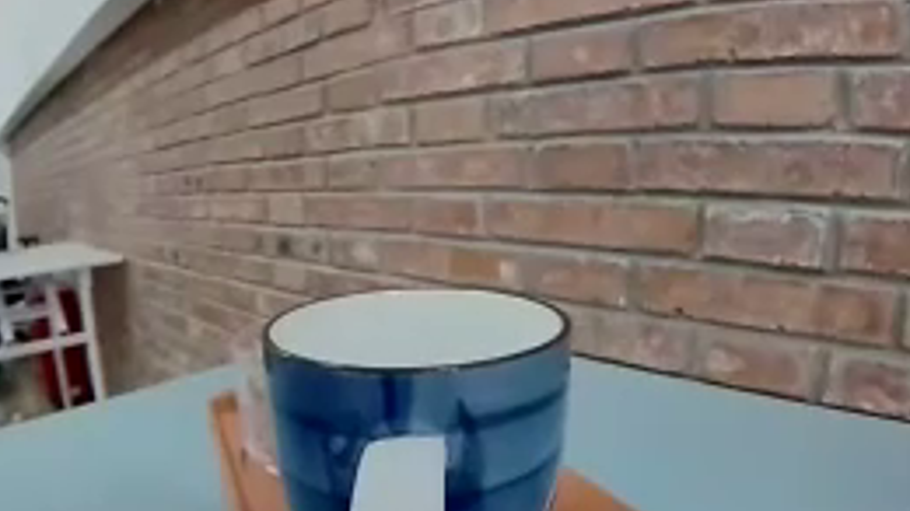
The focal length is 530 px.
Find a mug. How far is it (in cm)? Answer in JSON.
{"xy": [414, 400], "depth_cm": 10.9}
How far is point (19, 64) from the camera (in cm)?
202.6
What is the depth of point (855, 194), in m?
0.358
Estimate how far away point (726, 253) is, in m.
0.442
